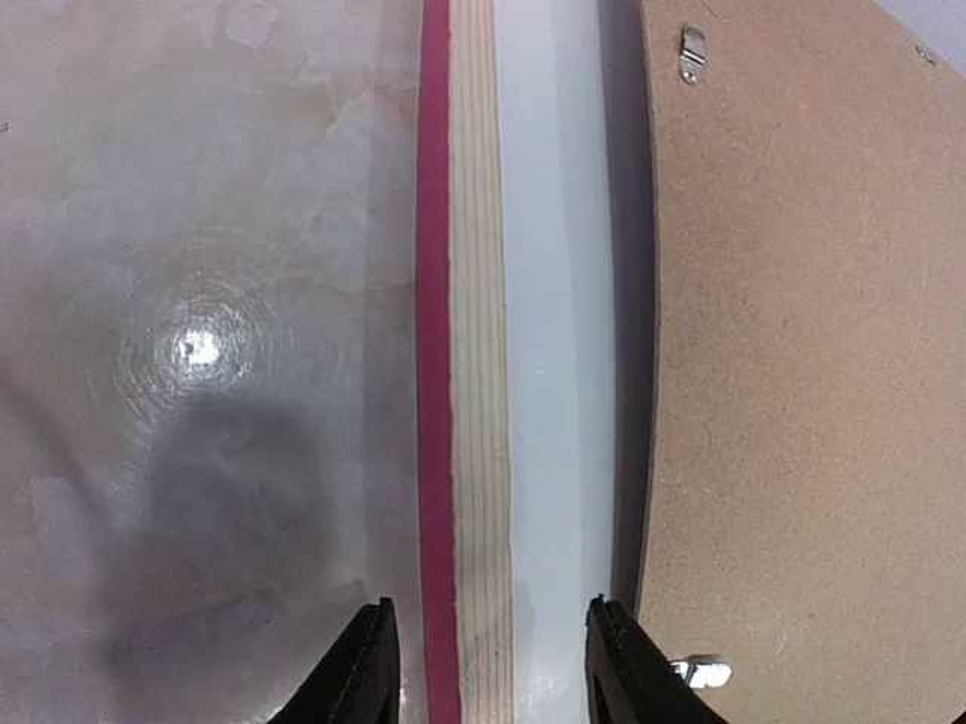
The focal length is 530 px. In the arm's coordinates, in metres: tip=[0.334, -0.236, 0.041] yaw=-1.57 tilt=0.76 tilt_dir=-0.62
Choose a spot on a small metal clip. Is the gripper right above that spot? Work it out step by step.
Small metal clip: pixel (692, 38)
Spot straight below the gripper: (439, 596)
Error right in the picture ≈ 0.077 m
Error up in the picture ≈ 0.164 m
Picture right, in the arm's axes = (cos(yaw), sin(yaw)) = (cos(-1.57), sin(-1.57)) = (0.001, -1.000)
Picture up, in the arm's axes = (-sin(yaw), cos(yaw)) = (1.000, 0.001)
Move = error right * picture right + error up * picture up = 0.077 * (0.001, -1.000) + 0.164 * (1.000, 0.001) = (0.164, -0.077) m
Goal = tip + move = (0.334, -0.236) + (0.164, -0.077) = (0.498, -0.313) m
Length of the move = sqrt(0.164^2 + (-0.077)^2) = 0.181 m
Lined up (within 0.02 m)? 0.181 >= 0.02, so no
